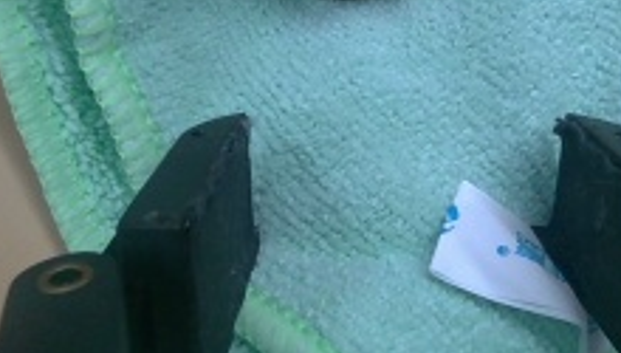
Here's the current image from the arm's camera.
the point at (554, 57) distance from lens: 0.10 m.
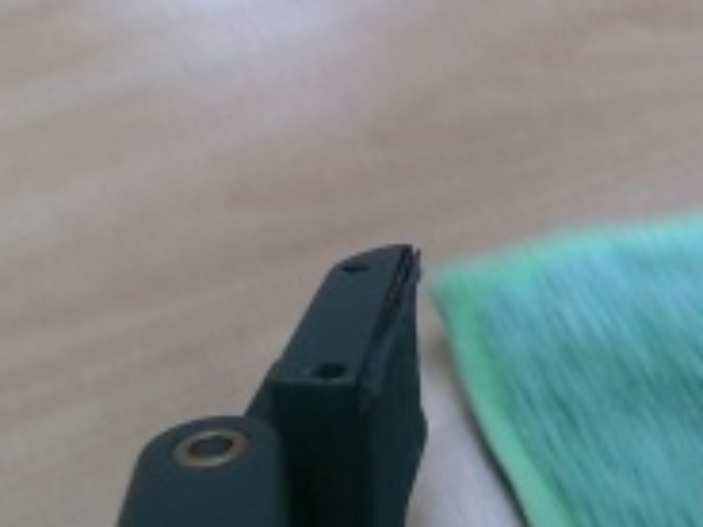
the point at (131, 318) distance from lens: 0.15 m.
